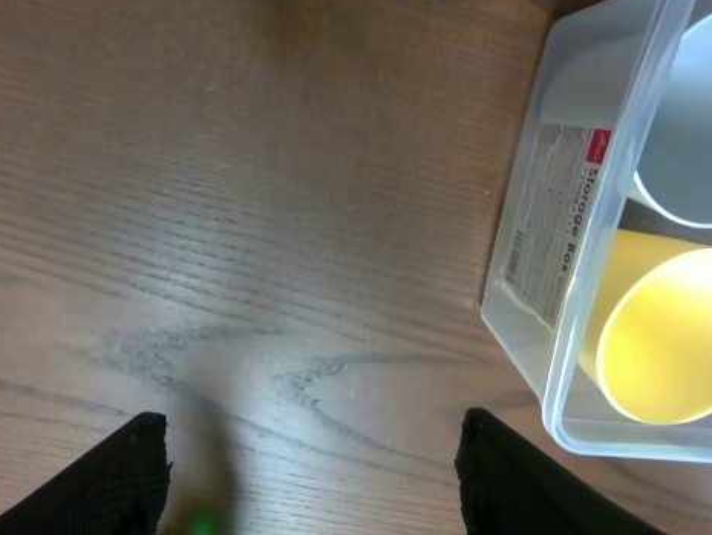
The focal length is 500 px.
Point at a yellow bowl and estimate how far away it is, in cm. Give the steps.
Position in the image: (685, 327)
Edges: (658, 423), (706, 247)
Size in pixels = sqrt((706 - 658)^2 + (423 - 247)^2) = 182 px
Physical size ≈ 7.4 cm
Depth = focal length * physical size / size in pixels = 500 * 7.4 / 182 = 20.3 cm
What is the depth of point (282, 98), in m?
0.244
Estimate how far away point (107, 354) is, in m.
0.281
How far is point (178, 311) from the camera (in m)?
0.276
